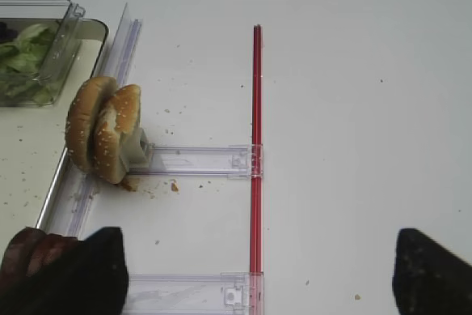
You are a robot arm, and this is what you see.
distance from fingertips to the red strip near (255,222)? 10.0 inches
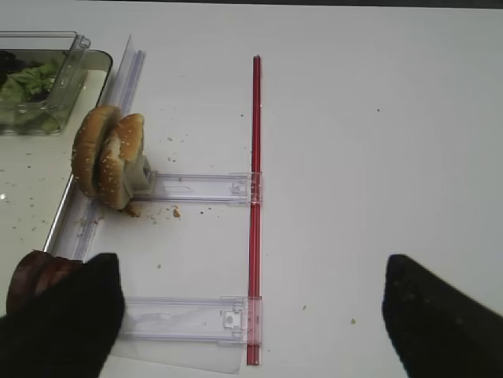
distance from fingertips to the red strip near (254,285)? 9.4 inches
